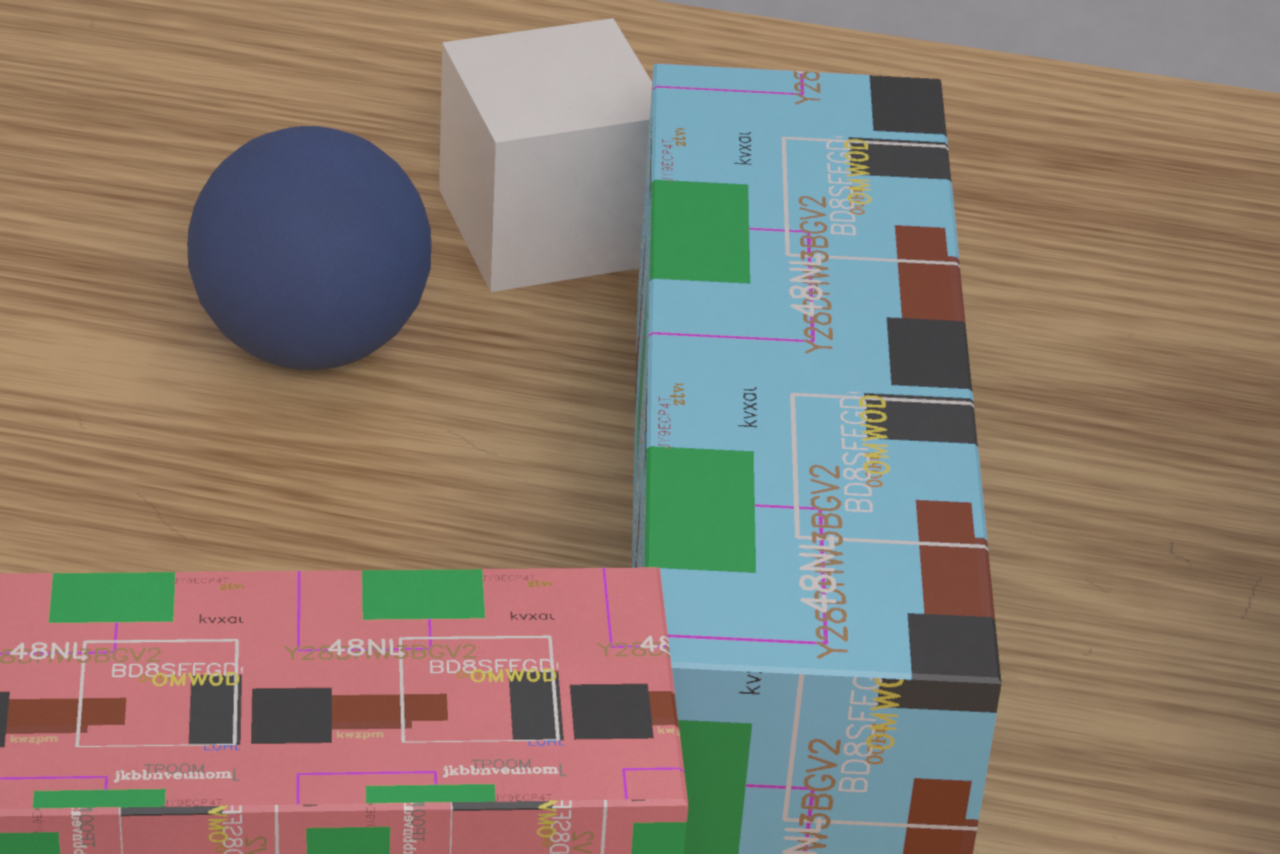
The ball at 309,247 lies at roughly 76 centimetres from the camera.
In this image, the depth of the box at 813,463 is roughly 68 centimetres.
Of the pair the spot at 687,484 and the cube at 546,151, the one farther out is the cube at 546,151.
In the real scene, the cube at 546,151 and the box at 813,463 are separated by 16 centimetres, point to point.
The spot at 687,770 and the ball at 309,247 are 18 centimetres apart.
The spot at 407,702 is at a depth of 57 centimetres.
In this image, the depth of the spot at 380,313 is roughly 78 centimetres.
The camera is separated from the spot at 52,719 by 56 centimetres.
